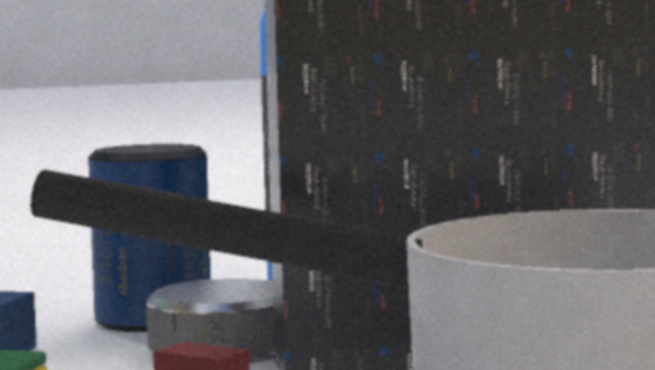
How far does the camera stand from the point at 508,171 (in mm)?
790

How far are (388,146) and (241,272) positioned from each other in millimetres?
377

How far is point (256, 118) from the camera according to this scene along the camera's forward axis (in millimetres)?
2773

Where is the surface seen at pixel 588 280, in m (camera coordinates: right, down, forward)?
(0.096, 0.035, 0.557)

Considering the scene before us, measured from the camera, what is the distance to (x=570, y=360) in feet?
1.847

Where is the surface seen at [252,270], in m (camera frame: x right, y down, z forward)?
(-0.056, 0.064, 1.140)

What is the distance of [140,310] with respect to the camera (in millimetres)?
924

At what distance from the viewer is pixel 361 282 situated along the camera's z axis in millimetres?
786

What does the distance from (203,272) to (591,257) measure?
302mm

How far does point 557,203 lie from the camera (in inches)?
31.31

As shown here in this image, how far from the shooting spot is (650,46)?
0.793 m

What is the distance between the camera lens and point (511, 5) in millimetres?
780

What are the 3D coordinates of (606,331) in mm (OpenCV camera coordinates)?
(103, 54, 558)

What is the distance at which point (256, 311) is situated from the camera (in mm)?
834
